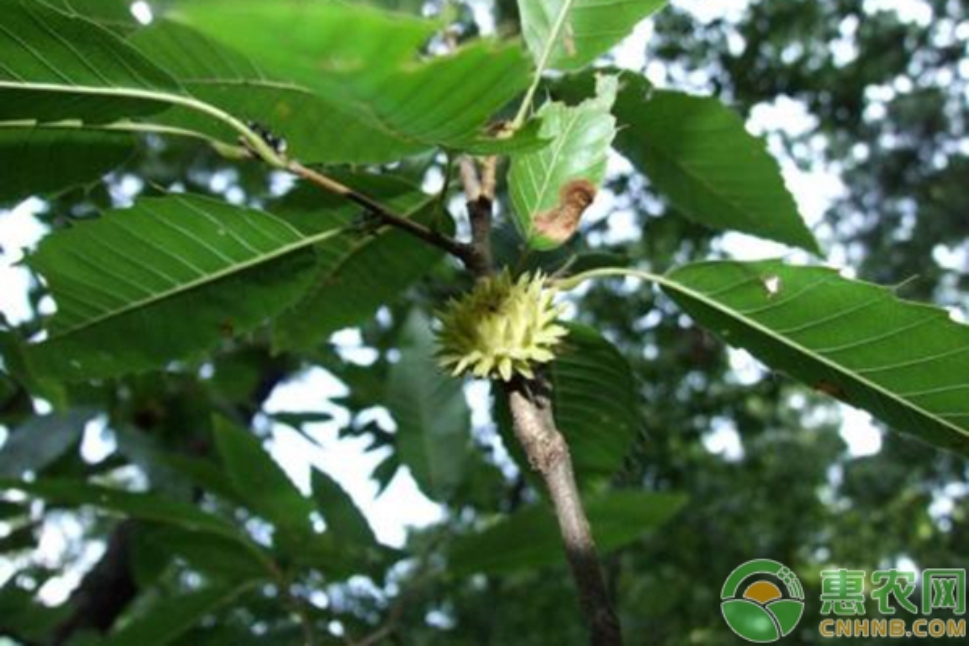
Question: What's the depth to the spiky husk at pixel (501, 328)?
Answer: 34 centimetres

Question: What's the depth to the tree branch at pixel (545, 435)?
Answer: 32 centimetres

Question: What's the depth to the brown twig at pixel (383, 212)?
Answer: 36 centimetres

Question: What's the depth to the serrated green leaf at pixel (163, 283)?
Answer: 39 centimetres

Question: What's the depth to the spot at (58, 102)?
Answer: 35 centimetres

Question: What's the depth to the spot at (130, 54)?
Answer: 34 centimetres

